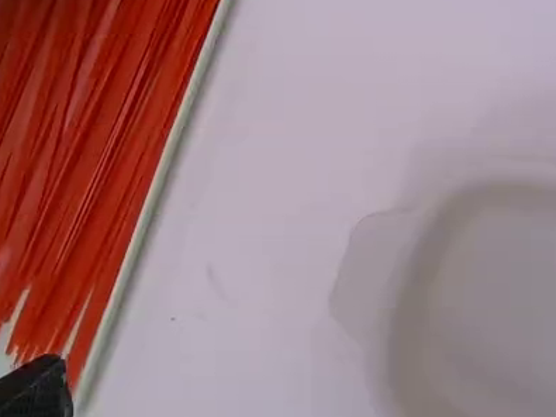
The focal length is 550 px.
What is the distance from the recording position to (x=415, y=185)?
28.7cm

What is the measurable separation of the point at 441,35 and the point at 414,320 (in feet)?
0.50

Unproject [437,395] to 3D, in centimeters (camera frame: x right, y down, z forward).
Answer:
(7.9, 9.3, 27.3)

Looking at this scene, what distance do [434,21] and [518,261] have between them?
13.5 centimetres

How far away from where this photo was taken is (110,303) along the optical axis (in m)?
0.33

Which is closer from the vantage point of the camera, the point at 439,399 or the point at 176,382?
the point at 439,399

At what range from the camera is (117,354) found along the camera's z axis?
333 millimetres

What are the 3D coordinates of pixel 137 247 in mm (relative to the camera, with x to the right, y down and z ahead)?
(-80, 22, 329)

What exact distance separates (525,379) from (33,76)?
333 mm

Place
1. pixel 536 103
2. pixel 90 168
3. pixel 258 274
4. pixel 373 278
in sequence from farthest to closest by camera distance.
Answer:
1. pixel 90 168
2. pixel 258 274
3. pixel 536 103
4. pixel 373 278

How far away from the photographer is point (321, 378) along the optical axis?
0.29m

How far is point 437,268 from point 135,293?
173mm

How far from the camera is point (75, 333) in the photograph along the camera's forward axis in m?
0.34

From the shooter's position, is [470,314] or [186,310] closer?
[470,314]

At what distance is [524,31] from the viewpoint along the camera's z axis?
0.903ft

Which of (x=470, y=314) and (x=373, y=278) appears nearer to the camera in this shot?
(x=373, y=278)

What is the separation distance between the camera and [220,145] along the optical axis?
32.3cm

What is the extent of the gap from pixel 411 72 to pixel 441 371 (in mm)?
157

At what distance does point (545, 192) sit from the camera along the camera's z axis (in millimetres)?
241

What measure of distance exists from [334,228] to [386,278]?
0.06m

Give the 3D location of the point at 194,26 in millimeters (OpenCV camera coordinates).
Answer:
(-49, -107, 326)

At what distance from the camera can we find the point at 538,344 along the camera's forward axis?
0.854 feet

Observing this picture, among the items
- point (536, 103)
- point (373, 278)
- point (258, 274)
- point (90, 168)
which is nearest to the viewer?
point (373, 278)
